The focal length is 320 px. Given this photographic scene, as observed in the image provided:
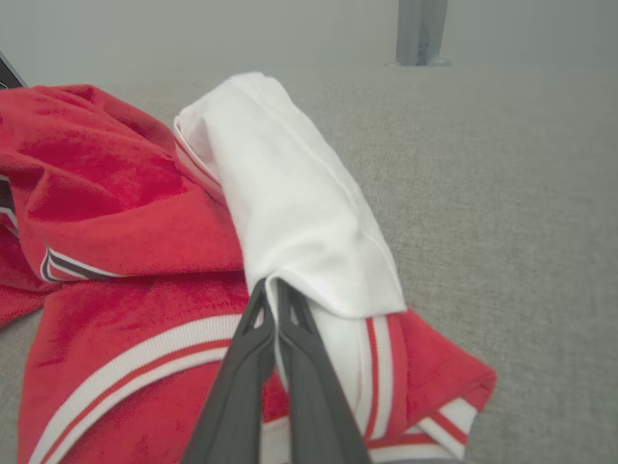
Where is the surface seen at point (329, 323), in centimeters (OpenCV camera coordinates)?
(0.5, 2.6, 8.9)

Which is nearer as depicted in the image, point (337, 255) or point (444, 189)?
point (337, 255)

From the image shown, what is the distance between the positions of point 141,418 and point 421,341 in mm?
100

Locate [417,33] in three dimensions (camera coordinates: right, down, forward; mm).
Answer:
(165, -305, 533)

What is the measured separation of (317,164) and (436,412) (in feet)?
0.301

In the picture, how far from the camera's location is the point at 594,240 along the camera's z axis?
146 mm

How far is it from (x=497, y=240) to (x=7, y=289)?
0.795 ft

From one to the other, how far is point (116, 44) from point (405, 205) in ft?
2.563

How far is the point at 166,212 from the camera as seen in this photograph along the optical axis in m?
0.130

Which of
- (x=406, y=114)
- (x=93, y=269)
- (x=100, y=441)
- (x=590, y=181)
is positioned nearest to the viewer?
(x=100, y=441)

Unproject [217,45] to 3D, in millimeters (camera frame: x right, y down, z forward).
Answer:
(-175, -354, 617)

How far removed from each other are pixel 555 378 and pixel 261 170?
0.405ft

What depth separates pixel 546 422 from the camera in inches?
4.07

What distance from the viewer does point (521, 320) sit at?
12.5cm

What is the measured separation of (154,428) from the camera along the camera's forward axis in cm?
9.8

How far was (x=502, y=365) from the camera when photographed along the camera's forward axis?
0.378 feet

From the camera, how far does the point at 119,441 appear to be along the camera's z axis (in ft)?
0.312

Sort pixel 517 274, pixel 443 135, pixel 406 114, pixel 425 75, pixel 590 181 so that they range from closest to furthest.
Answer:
pixel 517 274 < pixel 590 181 < pixel 443 135 < pixel 406 114 < pixel 425 75

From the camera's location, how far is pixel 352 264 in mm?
98

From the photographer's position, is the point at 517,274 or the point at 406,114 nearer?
the point at 517,274

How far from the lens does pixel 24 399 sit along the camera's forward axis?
102mm

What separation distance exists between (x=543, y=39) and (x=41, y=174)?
627mm

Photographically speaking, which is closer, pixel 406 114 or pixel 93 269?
pixel 93 269
